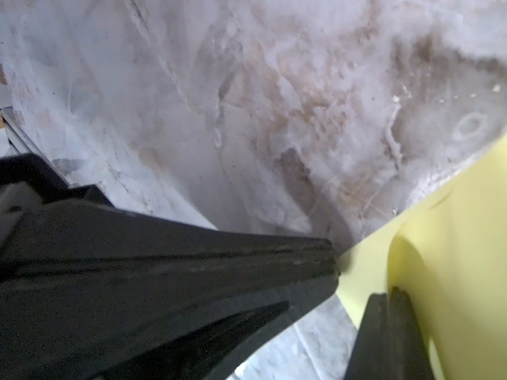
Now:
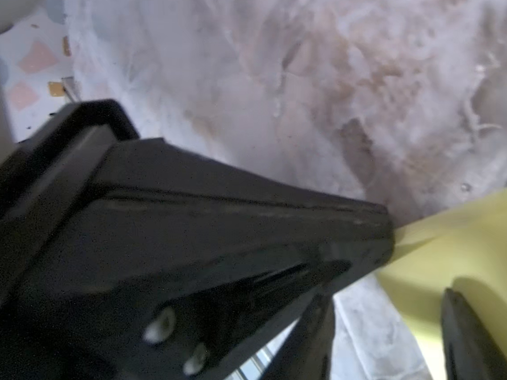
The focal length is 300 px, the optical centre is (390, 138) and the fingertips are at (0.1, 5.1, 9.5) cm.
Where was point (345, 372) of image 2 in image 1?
out of view
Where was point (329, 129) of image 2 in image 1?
[269, 159]
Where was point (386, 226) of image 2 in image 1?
[326, 262]
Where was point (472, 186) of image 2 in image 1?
[400, 210]
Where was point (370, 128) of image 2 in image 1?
[306, 157]
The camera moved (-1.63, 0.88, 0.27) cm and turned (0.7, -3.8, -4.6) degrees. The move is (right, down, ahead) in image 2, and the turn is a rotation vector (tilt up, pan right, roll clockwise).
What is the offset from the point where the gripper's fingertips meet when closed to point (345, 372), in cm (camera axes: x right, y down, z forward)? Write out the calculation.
Match in image 1: out of view, so can't triangulate
Estimated depth ≈ 13.6 cm
Right of the camera ≈ -2.0 cm
Down from the camera ≈ 9.9 cm
From the fingertips = (right, down, depth) - fingertips = (-2.0, 9.9, 13.6) - (0.1, 5.1, 9.5) = (-2.1, 4.8, 4.1) cm
Between the fingers? no
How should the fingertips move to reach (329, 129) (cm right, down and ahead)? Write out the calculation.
Match in image 1: (269, 159)
Lens distortion: small
With the camera's turn undone = (269, 159) rotated by (-0.7, 3.8, 4.6) degrees = (290, 153)
Disparity in x = 290 - 329 = -39 px
Pixels from centre = 290 - 390 = -100 px
Depth = (focal length × move right - pixels from centre × move ahead) / disparity = (300 × (-1.63) - (-100) × 0.27) / (-39) = (-489 - (-27)) / (-39) = -462 / (-39) = 11.8 cm
Right of the camera = (x - centre x) × depth / focal length = (329 - 390) × 11.8 / 300 = -2.4 cm
Down from the camera = (y - centre y) × depth / focal length = (129 - 138) × 11.8 / 300 = -0.4 cm
From the fingertips = (right, down, depth) - fingertips = (-2.4, -0.4, 11.8) - (0.1, 5.1, 9.5) = (-2.5, -5.5, 2.3) cm
Between the fingers? no
